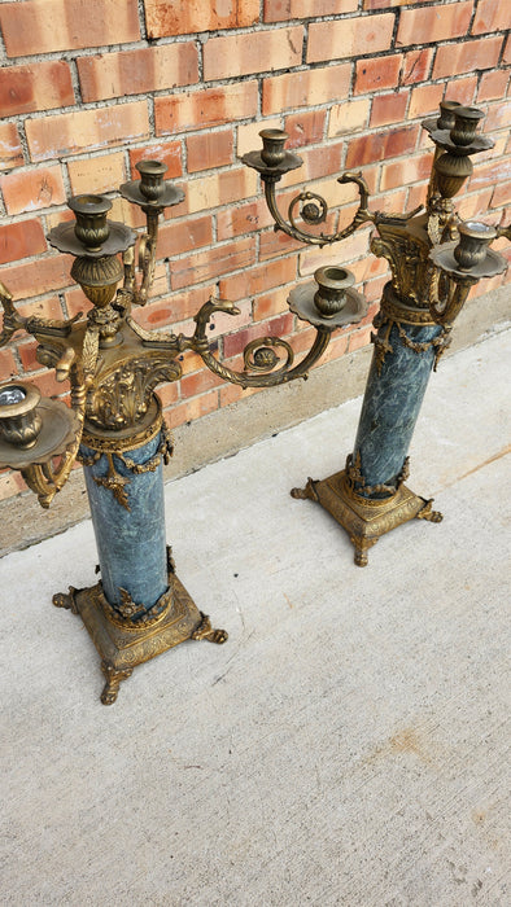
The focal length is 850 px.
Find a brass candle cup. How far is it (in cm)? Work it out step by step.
Pixel: (91, 219)
Edge pixels: (87, 196), (95, 250)
Size in the image = √((95 - 87)² + (250 - 196)²) = 55 px
True size ≈ 5.8 cm
Distance = focal length × true size / size in the image = 850 × 5.8 / 55 = 89.6 cm
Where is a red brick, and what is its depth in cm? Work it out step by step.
Pixel: (87, 130)
Edge pixels: (29, 141), (148, 118)
Size in the image = √((148 - 29)² + (141 - 118)²) = 121 px
True size ≈ 17.3 cm
Distance = focal length × true size / size in the image = 850 × 17.3 / 121 = 121.5 cm
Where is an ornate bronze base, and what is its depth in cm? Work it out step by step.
Pixel: (132, 636)
Edge pixels: (57, 607), (223, 630)
Size in the image = √((223 - 57)² + (630 - 607)²) = 168 px
True size ≈ 27.7 cm
Distance = focal length × true size / size in the image = 850 × 27.7 / 168 = 140.1 cm
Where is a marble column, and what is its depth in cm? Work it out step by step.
Pixel: (129, 522)
Edge pixels: (122, 452), (138, 604)
Size in the image = √((138 - 122)² + (604 - 452)²) = 153 px
True size ≈ 22.3 cm
Distance = focal length × true size / size in the image = 850 × 22.3 / 153 = 123.9 cm
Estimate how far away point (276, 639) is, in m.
1.45
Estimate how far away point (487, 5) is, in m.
1.52
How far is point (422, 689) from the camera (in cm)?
139.0
